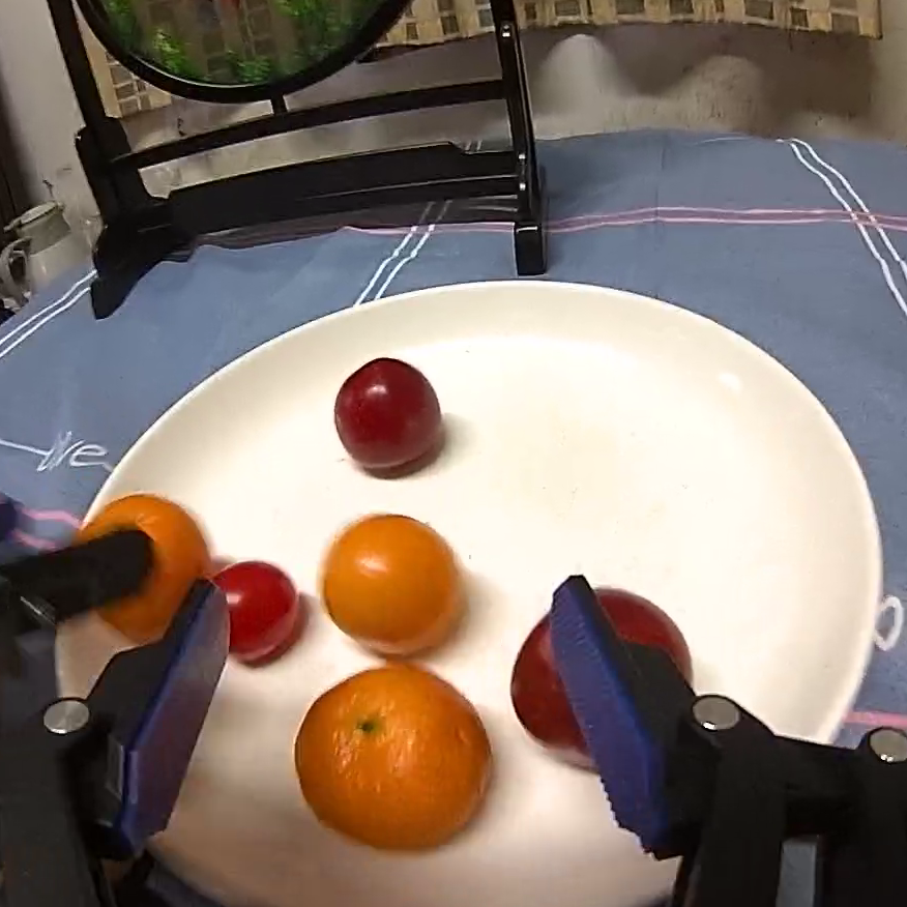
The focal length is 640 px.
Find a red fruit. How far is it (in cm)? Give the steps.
Position in the image: (388, 415)
Endpoints: (340, 442), (435, 394)
Apparent size = √((435 − 340)² + (442 − 394)²) = 106 px
Real size ≈ 3.8 cm
Distance = focal length × real size / apparent size = 640 × 3.8 / 106 = 22.9 cm
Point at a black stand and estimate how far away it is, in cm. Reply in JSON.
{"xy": [300, 167], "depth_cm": 44.4}
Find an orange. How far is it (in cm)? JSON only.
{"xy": [390, 588], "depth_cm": 16.2}
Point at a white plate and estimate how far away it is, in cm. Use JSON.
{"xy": [766, 477], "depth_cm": 17.8}
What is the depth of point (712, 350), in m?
0.214
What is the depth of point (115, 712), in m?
0.077
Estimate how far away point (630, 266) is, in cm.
32.8
